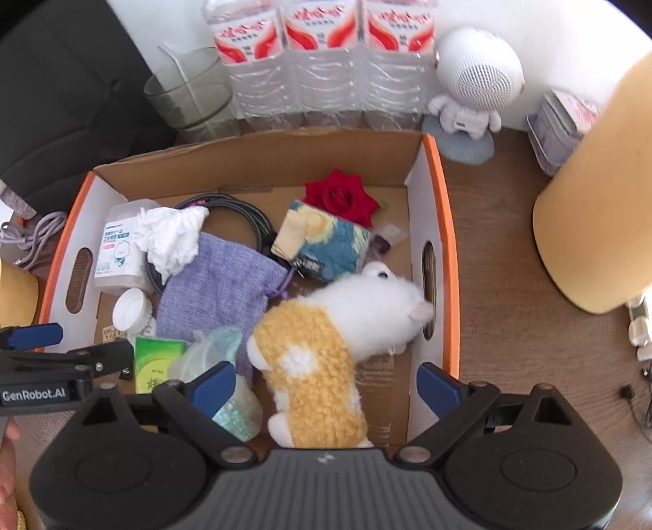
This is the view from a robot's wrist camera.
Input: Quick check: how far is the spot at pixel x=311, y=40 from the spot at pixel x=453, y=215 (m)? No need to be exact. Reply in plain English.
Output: The direct distance between the spot at pixel x=311, y=40 and the spot at pixel x=453, y=215 works out to 0.20 meters.
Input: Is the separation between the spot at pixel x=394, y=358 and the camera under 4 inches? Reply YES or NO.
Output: NO
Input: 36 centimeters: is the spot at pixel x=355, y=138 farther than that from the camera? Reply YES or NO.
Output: NO
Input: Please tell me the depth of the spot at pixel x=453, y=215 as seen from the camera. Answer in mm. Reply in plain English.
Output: Relative to the camera, the spot at pixel x=453, y=215 sits at a depth of 252 millimeters.
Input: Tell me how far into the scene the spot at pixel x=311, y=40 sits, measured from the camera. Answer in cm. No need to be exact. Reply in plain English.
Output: Looking through the camera, the spot at pixel x=311, y=40 is about 18 centimeters away.
